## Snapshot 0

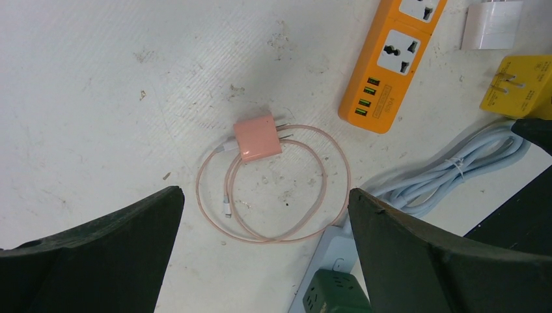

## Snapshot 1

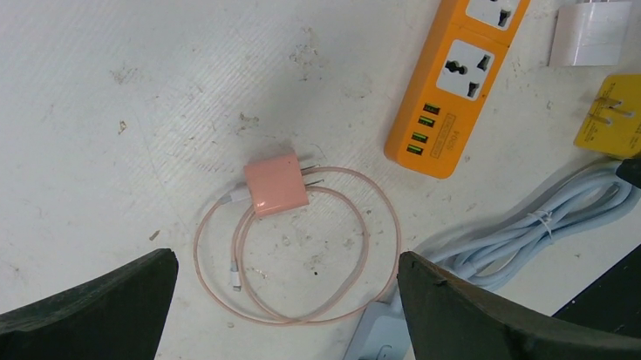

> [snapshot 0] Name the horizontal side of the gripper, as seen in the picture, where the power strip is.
right
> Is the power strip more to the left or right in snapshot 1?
right
